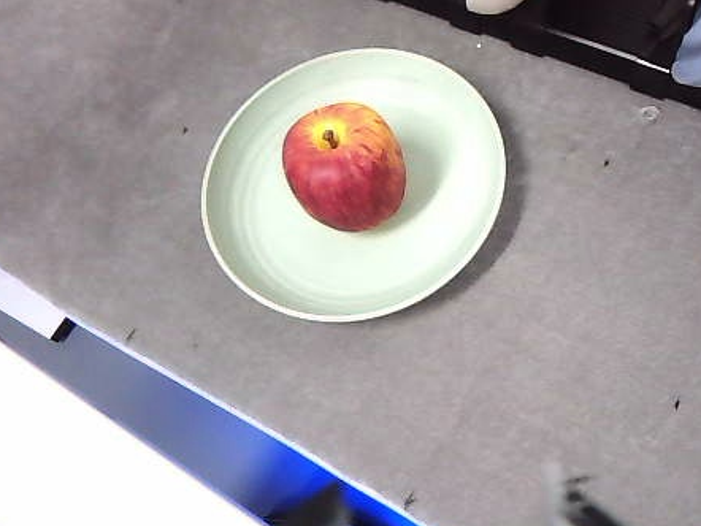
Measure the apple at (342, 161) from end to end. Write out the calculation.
True size ≈ 7.5 cm
Edges: (316, 109), (374, 225)
Size in the image = √((374 - 316)² + (225 - 109)²) = 130 px
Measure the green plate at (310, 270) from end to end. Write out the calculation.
True size ≈ 19.8 cm
Edges: (246, 291), (461, 78)
Size in the image = √((461 - 246)² + (291 - 78)²) = 303 px
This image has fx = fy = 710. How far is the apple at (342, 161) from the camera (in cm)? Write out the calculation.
Distance = focal length × true size / size in the image = 710 × 7.5 / 130 = 41.0 cm
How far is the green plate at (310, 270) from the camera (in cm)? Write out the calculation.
Distance = focal length × true size / size in the image = 710 × 19.8 / 303 = 46.4 cm
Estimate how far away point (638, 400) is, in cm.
41.2
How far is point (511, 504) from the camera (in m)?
0.403
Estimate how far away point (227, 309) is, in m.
0.467
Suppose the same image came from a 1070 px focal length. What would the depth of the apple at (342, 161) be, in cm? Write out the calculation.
Distance = focal length × true size / size in the image = 1070 × 7.5 / 130 = 61.7 cm
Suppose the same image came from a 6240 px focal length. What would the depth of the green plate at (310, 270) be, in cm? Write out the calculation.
Distance = focal length × true size / size in the image = 6240 × 19.8 / 303 = 407.8 cm
